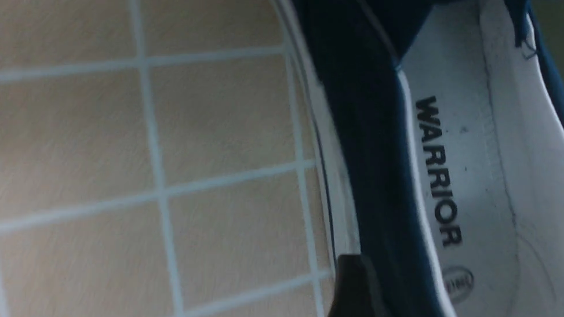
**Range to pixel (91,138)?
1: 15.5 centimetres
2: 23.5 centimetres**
1

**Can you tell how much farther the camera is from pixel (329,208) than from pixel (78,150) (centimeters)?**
2.9 centimetres

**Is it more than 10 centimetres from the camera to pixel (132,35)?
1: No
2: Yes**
2

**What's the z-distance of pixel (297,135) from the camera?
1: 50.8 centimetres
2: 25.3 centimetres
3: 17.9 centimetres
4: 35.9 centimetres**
3

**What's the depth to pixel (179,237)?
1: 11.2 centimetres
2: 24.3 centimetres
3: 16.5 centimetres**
3

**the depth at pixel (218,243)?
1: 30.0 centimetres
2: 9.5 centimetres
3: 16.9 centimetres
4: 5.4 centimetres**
3

